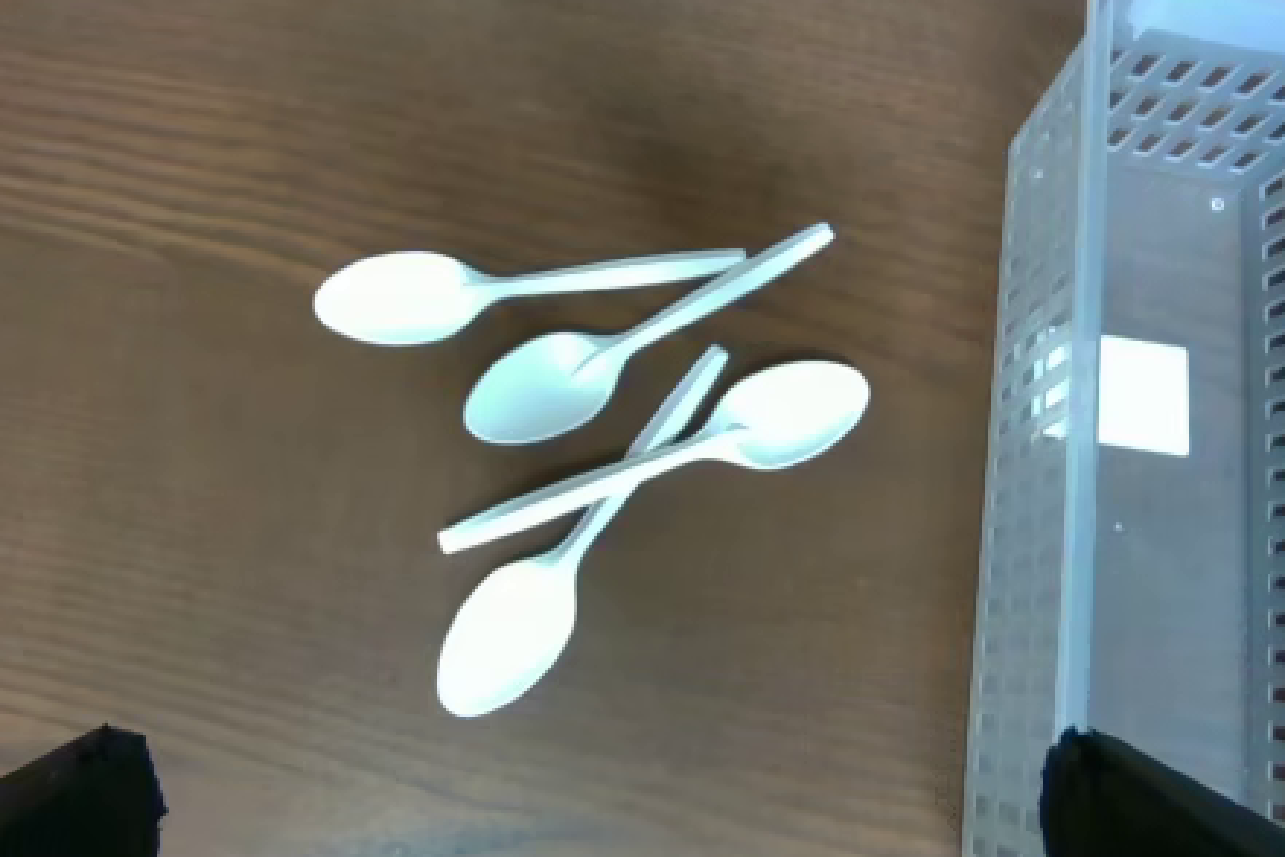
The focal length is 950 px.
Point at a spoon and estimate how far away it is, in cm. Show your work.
Location: (546, 386)
Edges: (467, 427), (809, 256)
Size in pixels = sqrt((809 - 467)^2 + (427 - 256)^2) = 382 px
Physical size ≈ 15.4 cm
Distance from the camera = focal length * physical size / size in pixels = 950 * 15.4 / 382 = 38.3 cm
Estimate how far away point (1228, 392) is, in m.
0.37
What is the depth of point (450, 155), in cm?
38.6
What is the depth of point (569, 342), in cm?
35.9
